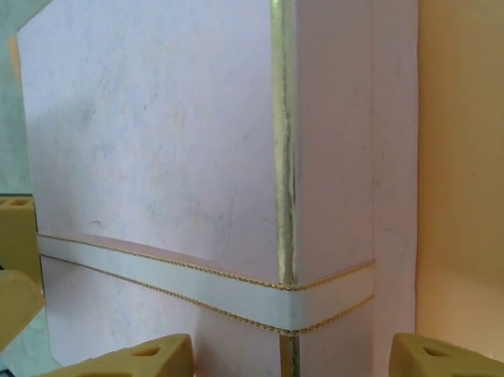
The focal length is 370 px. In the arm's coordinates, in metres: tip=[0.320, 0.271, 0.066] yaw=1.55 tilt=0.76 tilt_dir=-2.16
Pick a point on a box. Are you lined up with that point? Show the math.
Box: at (223, 152)
Going straight down, the gripper lands at: (292, 350)
Error right in the image ~ -0.003 m
Error up in the image ~ 0.049 m
Image right, in the arm's axes = (cos(yaw), sin(yaw)) = (cos(1.55), sin(1.55)) = (0.021, 1.000)
Image up, in the arm's axes = (-sin(yaw), cos(yaw)) = (-1.000, 0.021)
Move = error right * image right + error up * image up = -0.003 * (0.021, 1.000) + 0.049 * (-1.000, 0.021) = (-0.049, -0.002) m
New position = tip + move = (0.320, 0.271) + (-0.049, -0.002) = (0.271, 0.269) m
Distance to move = sqrt((-0.049)**2 + (-0.002)**2) = 0.049 m
Lined up (within 0.02 m)? 0.049 >= 0.02, so no
